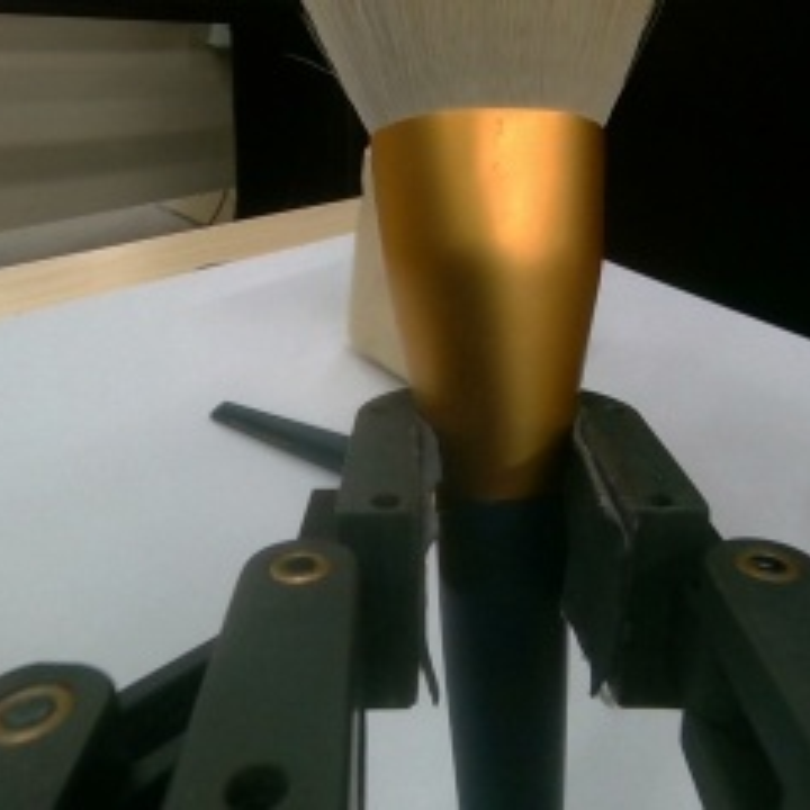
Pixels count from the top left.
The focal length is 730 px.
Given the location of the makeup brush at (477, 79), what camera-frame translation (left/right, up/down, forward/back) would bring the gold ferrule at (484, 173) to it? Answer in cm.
0.1 to the left / 0.9 up / 0.2 back
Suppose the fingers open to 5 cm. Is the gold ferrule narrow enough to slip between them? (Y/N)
Y
